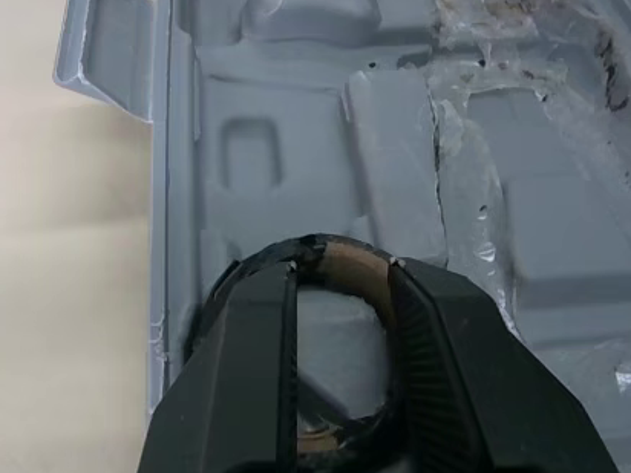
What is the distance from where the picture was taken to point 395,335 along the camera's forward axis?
106mm

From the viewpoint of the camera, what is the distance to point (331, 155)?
0.454 ft

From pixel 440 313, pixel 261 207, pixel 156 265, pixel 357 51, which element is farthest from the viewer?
pixel 357 51

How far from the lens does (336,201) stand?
13.1cm

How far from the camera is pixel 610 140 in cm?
14.6

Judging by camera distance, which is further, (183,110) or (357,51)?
(357,51)

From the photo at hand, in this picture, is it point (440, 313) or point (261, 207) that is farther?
point (261, 207)

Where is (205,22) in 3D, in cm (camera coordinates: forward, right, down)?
(16.3, -3.0, -5.9)

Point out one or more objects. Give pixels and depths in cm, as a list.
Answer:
- black tape roll (345,262): 11.3 cm

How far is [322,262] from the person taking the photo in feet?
0.374

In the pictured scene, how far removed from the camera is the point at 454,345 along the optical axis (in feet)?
0.237

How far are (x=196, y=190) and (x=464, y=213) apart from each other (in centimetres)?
5.8

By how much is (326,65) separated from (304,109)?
16mm

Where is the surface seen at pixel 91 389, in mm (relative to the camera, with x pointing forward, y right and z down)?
(120, -45, 31)

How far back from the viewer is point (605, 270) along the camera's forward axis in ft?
0.405

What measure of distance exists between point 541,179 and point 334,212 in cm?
4.8

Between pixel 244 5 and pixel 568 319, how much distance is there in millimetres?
115

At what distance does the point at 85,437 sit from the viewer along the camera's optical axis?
11.5 centimetres
